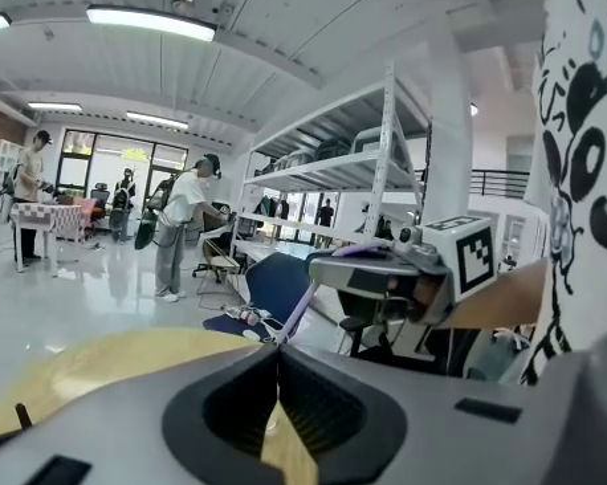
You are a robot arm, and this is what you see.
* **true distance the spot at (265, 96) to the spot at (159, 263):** 2.99 meters
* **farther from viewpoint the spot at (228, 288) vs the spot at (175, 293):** The spot at (228, 288)
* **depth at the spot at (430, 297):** 0.19 meters
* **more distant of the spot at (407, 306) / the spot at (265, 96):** The spot at (265, 96)
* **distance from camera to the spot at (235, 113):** 3.45 meters
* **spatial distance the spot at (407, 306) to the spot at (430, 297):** 0.03 meters
